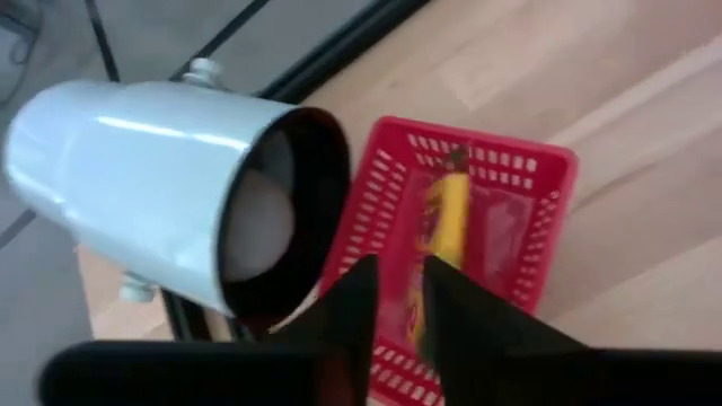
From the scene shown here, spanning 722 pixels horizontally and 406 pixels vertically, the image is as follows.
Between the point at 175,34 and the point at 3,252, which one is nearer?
the point at 175,34

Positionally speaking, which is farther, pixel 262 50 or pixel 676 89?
pixel 262 50

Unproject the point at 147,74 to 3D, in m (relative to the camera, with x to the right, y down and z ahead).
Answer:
(-1.075, -0.652, 1.790)

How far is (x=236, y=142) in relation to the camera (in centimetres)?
14.3

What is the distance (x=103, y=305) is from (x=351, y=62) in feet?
1.13

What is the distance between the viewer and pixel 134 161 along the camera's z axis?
0.15 metres

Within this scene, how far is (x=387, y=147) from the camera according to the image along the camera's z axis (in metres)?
0.23

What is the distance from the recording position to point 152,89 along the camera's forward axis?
179 millimetres

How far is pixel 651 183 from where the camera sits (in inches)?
8.37

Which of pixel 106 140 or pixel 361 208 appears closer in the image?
pixel 106 140

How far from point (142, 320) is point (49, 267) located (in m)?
1.97

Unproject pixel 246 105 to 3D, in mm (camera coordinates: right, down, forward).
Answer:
(-52, -45, 161)

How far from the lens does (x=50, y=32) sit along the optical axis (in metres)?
2.22

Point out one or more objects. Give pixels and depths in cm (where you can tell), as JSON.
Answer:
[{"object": "white roll", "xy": [146, 193], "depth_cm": 14.2}, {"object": "red basket", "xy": [542, 226], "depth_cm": 19.7}, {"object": "yellow box", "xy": [443, 220]}]

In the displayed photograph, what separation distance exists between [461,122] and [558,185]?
0.10 m

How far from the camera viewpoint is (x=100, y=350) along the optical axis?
3.5 centimetres

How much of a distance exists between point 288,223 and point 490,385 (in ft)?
0.48

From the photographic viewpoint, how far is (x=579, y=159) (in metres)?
0.23
